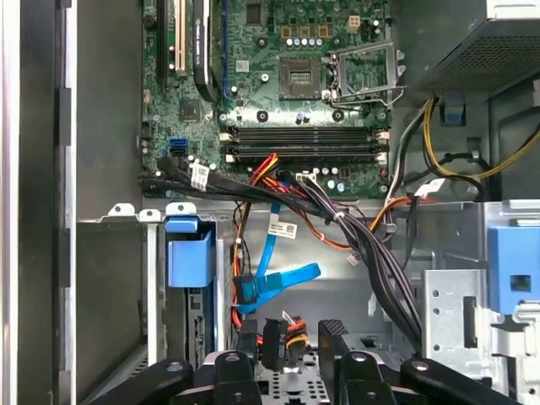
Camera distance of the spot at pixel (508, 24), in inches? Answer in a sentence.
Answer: The camera is 7.8 inches from the spot at pixel (508, 24).
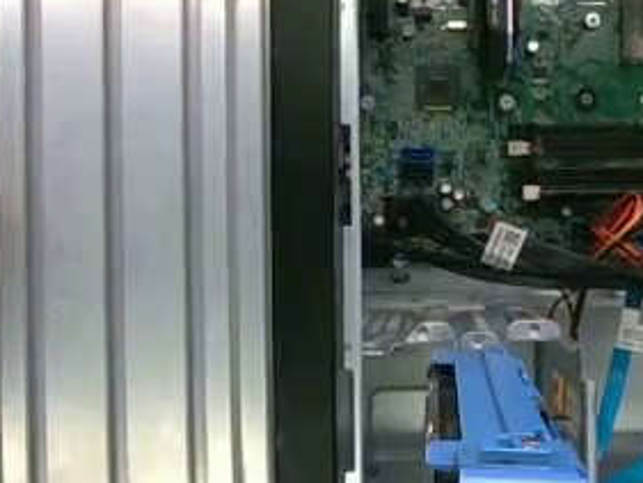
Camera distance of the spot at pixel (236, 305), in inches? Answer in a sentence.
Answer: The camera is 18.3 inches from the spot at pixel (236, 305).
